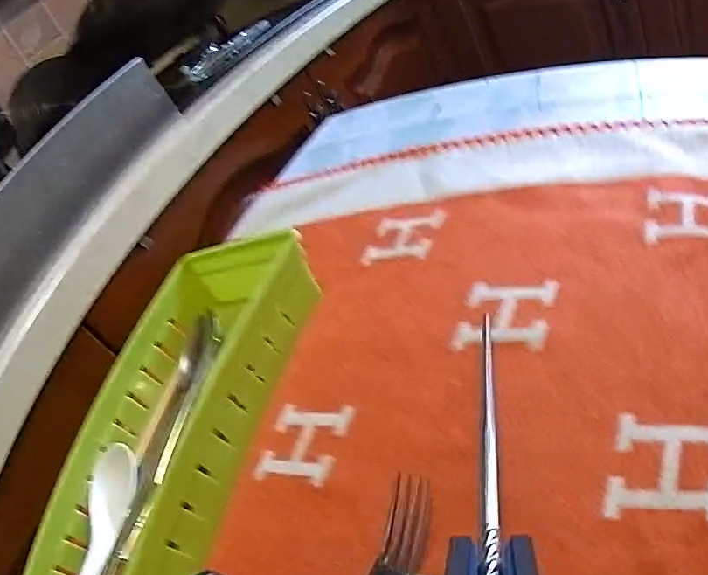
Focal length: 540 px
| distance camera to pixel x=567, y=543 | 164 mm |
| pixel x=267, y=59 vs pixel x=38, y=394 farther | pixel x=267, y=59 |
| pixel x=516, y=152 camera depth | 364 mm |
